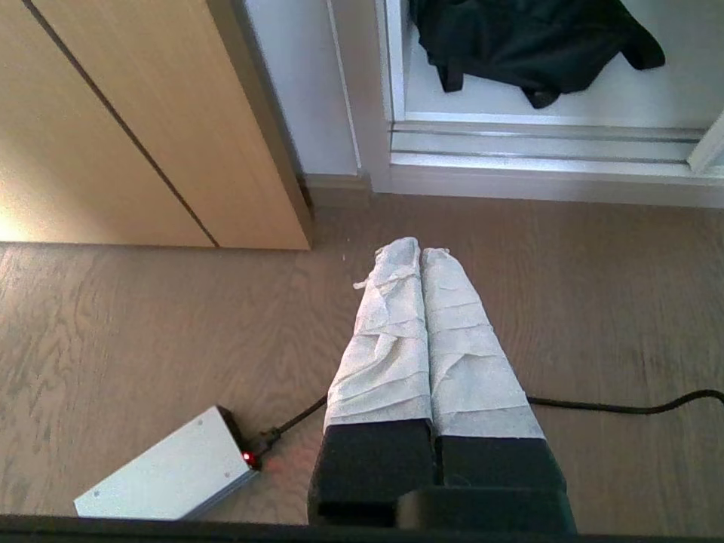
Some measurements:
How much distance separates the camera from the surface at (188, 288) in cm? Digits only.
81.6
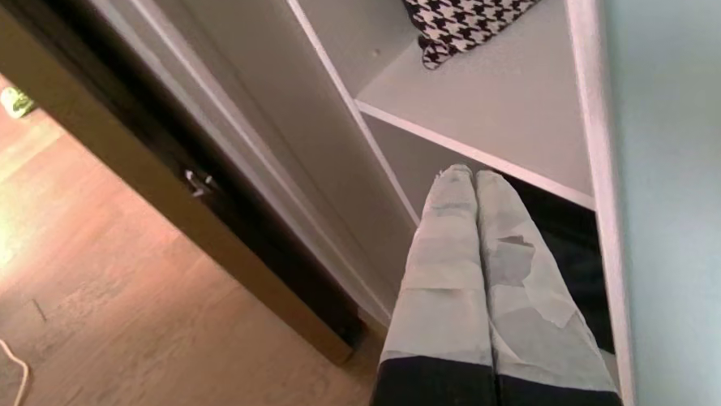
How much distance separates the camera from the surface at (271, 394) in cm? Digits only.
105.3
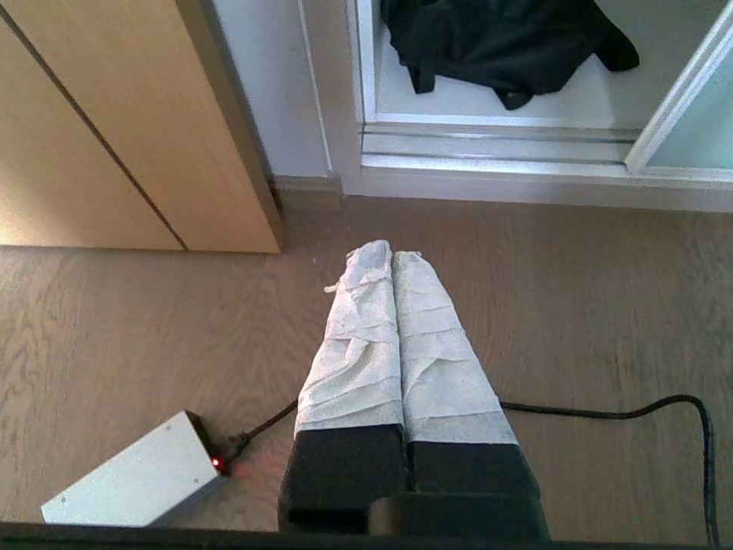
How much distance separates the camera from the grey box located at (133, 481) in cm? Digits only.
61.4
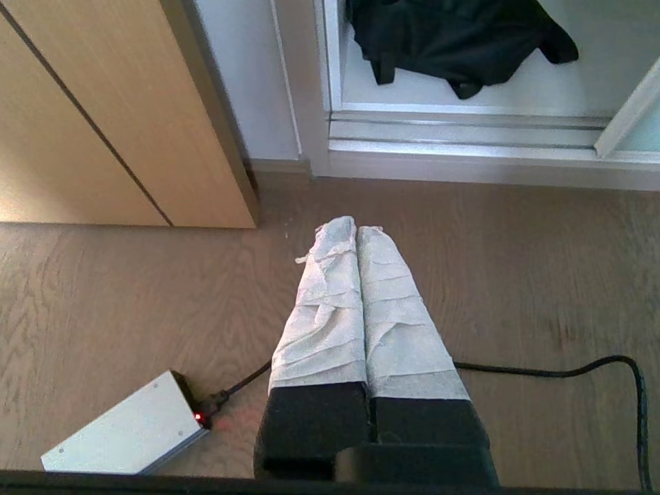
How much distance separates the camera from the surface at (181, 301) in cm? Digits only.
76.4
